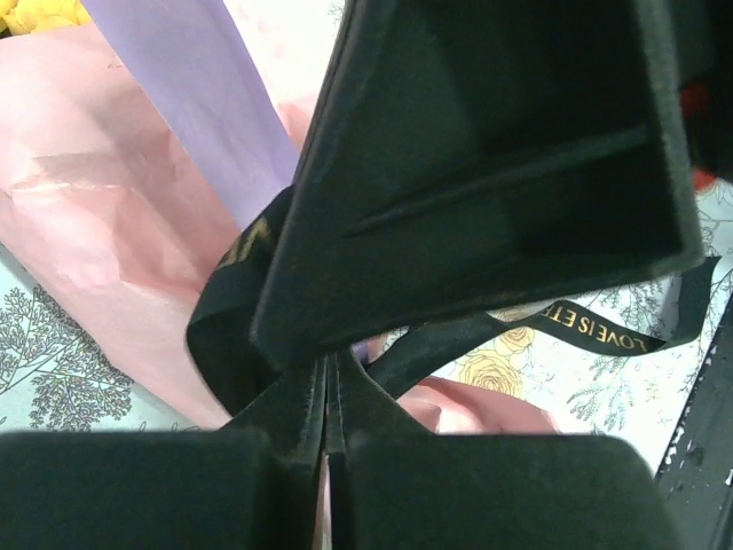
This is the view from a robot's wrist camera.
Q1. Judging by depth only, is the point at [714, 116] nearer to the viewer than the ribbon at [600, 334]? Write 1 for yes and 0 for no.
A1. 1

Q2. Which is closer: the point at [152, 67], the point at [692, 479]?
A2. point at [152, 67]

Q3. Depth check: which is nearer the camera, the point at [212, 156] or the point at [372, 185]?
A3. point at [372, 185]

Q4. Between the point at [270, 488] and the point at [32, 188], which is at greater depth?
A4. point at [32, 188]

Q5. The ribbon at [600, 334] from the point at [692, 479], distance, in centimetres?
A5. 9.7

